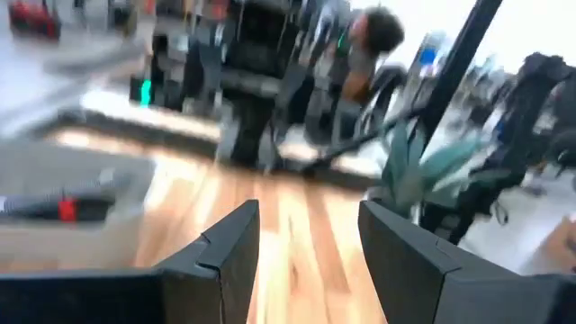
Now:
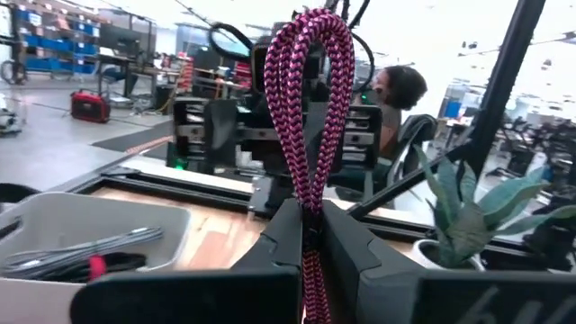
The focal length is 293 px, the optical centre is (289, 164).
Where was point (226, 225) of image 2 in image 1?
[193, 171]
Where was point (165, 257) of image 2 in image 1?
[133, 204]
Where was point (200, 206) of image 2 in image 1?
[167, 149]
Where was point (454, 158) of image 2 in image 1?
[412, 118]
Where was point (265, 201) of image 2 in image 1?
[231, 150]
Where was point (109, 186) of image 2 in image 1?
[70, 126]
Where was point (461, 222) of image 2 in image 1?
[404, 181]
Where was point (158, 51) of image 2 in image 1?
out of view
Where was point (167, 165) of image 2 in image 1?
[131, 98]
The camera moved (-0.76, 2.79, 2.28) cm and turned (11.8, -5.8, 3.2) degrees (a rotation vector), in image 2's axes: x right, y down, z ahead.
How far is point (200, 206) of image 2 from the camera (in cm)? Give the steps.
In image 1: (167, 149)
Lens distortion: small
Corrected for the turn = (167, 149) rotated by (-11.8, 5.8, -3.2) degrees = (200, 215)
Parallax in y = 215 − 206 = 9 px, too small to triangulate
Depth ≈ 59.9 cm
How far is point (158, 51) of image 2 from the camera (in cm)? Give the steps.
In image 1: out of view, so can't triangulate
Depth ≈ 496.9 cm
